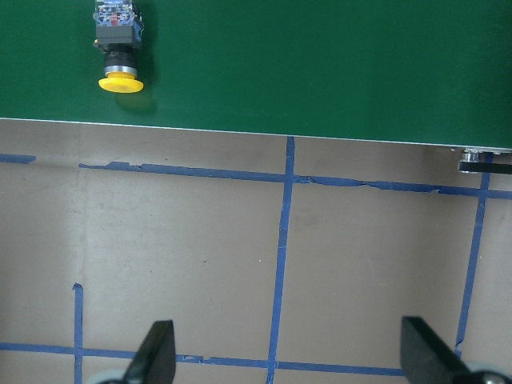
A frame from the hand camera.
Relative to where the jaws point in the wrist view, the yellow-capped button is 13.7 cm up.
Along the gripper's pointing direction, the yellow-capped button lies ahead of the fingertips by 19.4 cm.
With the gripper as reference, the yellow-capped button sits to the left.
